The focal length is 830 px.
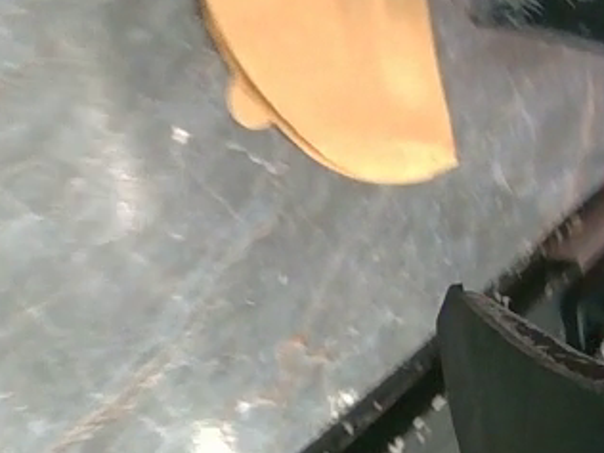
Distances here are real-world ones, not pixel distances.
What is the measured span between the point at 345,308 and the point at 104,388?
0.108m

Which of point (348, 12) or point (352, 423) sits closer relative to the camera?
point (348, 12)

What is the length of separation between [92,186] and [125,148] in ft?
0.050

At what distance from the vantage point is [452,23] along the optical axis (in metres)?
0.348

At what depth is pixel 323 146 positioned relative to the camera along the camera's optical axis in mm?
290

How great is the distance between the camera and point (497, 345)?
0.122 meters

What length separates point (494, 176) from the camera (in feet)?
1.257

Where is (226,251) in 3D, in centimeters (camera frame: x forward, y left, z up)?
(26.1, 2.4, -0.8)

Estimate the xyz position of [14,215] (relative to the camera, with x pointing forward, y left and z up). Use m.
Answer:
(0.204, 0.073, 0.003)

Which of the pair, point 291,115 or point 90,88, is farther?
point 291,115

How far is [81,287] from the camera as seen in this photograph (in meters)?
0.220

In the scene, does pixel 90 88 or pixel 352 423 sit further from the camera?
pixel 352 423

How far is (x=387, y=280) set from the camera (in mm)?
327

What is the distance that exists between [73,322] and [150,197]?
0.137 feet

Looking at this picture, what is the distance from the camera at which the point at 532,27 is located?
267 millimetres

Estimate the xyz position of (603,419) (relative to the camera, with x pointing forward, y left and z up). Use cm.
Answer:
(9.1, -3.2, -2.0)

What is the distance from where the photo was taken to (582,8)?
10.22 inches

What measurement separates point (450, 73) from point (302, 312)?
0.127m

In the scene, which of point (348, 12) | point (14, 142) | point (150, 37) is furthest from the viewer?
point (348, 12)

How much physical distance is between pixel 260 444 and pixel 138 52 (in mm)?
137

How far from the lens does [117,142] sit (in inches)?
8.89

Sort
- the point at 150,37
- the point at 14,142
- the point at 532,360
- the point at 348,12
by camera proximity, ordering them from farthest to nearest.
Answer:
the point at 348,12 > the point at 150,37 > the point at 14,142 > the point at 532,360

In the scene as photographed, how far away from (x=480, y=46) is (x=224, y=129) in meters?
0.157
